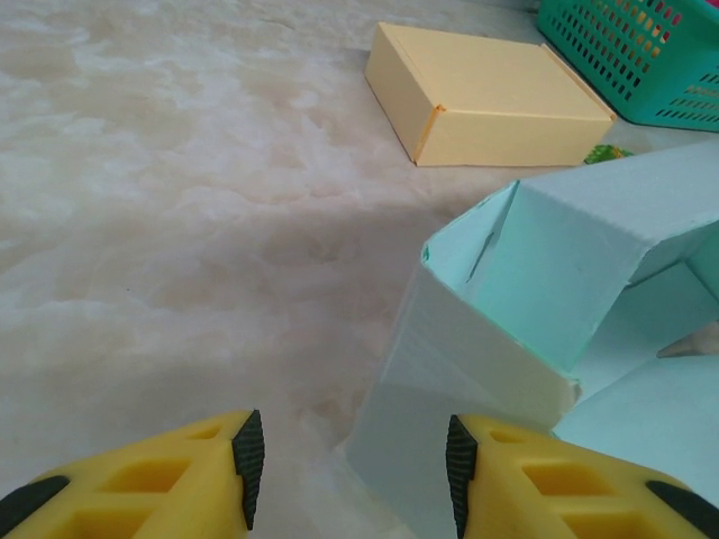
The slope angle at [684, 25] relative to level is 74°.
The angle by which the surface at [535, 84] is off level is 1°.
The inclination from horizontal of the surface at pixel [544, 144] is 88°.
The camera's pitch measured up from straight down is 41°.
